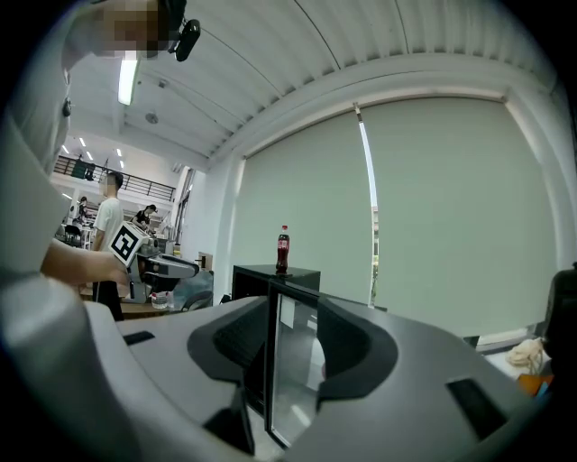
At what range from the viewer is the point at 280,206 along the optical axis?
140.8 centimetres

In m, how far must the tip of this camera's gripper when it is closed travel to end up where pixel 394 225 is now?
0.971

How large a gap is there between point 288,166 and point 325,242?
37.19 inches

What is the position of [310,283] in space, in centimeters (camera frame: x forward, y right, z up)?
(69.0, 9.7, -27.6)

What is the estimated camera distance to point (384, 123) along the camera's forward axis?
0.861 meters

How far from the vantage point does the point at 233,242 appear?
182.1 centimetres

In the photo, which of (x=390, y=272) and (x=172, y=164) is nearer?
(x=390, y=272)

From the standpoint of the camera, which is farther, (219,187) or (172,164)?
(172,164)

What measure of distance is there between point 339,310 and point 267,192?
1.606 m

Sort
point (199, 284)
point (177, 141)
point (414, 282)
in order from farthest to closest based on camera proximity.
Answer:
1. point (177, 141)
2. point (199, 284)
3. point (414, 282)

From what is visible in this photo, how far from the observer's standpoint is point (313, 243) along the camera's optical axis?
3.743ft

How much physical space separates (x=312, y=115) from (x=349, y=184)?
94.9 cm

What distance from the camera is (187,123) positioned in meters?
1.463

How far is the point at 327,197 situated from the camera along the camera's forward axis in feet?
3.667

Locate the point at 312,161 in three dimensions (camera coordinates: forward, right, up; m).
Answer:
(1.258, 0.200, 0.699)

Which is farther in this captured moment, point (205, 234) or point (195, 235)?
point (195, 235)

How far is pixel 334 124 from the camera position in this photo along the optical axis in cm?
116.2

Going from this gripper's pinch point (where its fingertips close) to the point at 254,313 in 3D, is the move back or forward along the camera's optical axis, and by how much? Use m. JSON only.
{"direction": "back", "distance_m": 0.025}

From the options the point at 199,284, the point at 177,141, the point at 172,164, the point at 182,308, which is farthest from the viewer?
the point at 172,164

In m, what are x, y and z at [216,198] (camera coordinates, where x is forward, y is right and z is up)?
(1.934, -1.173, 0.520)

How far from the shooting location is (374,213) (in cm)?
87.6

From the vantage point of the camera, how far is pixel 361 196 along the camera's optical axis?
95.0cm

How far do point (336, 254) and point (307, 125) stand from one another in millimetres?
1457

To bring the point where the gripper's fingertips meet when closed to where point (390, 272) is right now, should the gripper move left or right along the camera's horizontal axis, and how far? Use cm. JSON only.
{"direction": "right", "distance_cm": 65.0}

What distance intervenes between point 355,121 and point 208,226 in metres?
2.355

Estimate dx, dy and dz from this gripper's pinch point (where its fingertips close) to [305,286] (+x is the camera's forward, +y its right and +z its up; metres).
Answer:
(0.542, 0.071, -0.221)

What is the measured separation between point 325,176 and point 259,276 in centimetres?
100.0
